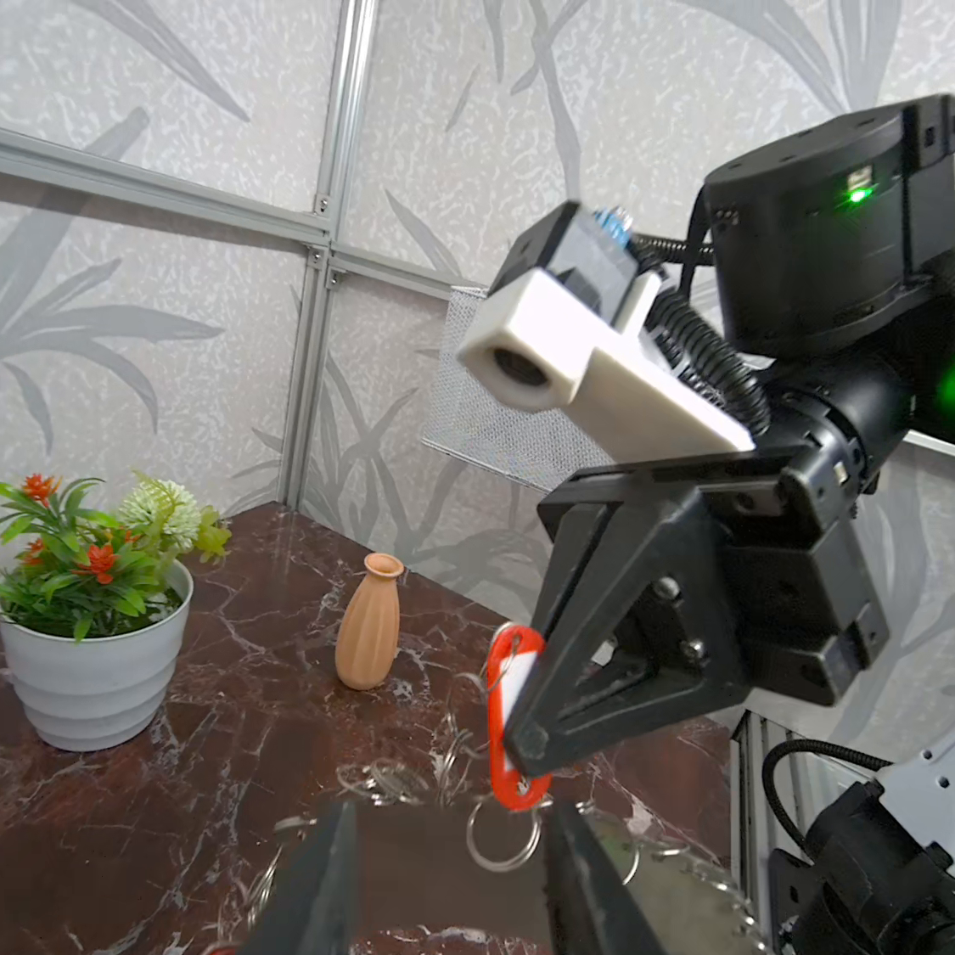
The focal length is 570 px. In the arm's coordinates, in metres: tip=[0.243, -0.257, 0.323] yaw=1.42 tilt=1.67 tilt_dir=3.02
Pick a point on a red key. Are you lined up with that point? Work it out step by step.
Red key: pixel (500, 705)
Spot straight below the gripper: below the image
Offset right in the image ≈ 0.021 m
Offset up in the image ≈ 0.064 m
Image right, in the arm's axes = (cos(yaw), sin(yaw)) = (cos(1.42), sin(1.42)) = (0.150, 0.989)
Image up, in the arm's axes = (-sin(yaw), cos(yaw)) = (-0.989, 0.150)
Move = offset right · image right + offset up · image up = 0.021 · (0.150, 0.989) + 0.064 · (-0.989, 0.150) = (-0.060, 0.030) m
Target = tip + move = (0.243, -0.257) + (-0.060, 0.030) = (0.183, -0.227) m
Length of the move = √((-0.060)² + 0.030²) = 0.067 m
Lined up (within 0.02 m)? 0.067 ≥ 0.02, so no
